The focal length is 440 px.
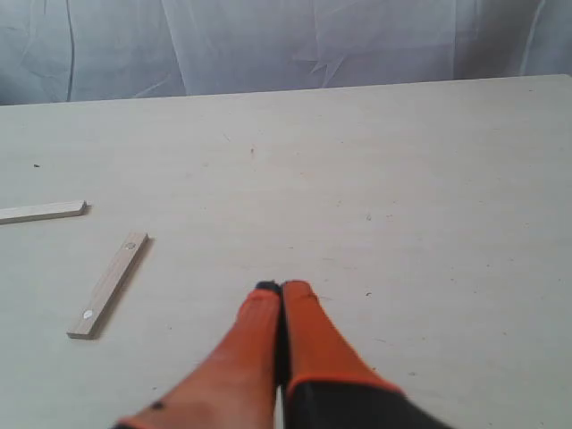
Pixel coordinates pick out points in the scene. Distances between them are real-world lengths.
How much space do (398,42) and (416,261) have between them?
463 mm

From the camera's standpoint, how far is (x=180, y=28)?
2.381ft

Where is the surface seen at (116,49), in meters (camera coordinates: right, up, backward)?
(-0.289, 0.251, -0.762)

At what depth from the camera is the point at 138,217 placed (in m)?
0.438

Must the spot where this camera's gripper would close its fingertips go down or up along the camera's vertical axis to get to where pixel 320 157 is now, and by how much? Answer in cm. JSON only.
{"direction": "up", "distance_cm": 7.5}

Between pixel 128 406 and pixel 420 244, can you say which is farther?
pixel 420 244

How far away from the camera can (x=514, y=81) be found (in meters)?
0.628

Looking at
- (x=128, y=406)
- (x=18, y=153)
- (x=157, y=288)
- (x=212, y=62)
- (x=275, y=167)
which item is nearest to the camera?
(x=128, y=406)

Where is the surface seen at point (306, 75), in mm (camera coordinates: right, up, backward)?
(36, 206, -756)

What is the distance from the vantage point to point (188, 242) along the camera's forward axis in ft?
1.318

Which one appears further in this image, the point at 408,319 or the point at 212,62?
the point at 212,62

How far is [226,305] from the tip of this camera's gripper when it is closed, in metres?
0.230

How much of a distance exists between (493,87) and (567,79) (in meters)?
0.103

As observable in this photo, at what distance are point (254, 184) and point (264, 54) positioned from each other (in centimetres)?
35.0

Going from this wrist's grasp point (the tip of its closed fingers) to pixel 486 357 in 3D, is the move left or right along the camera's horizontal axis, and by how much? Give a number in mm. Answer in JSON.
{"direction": "right", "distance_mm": 132}

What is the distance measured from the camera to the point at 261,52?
73.7 cm

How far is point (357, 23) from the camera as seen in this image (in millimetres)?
696

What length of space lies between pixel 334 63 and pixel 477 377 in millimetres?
570

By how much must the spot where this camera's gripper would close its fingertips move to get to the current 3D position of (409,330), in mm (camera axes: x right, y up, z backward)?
(88, -62, -189)

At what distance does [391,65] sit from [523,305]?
1.664 ft

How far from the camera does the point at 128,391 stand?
0.289 metres

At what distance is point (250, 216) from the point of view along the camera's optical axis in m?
0.426

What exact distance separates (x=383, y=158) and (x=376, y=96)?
0.167m

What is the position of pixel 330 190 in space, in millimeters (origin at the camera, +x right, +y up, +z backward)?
(46, 5, -450)

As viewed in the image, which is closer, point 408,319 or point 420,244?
point 408,319

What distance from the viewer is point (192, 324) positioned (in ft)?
1.075

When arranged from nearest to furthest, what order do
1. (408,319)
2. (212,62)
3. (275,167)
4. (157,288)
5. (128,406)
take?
(128,406)
(408,319)
(157,288)
(275,167)
(212,62)
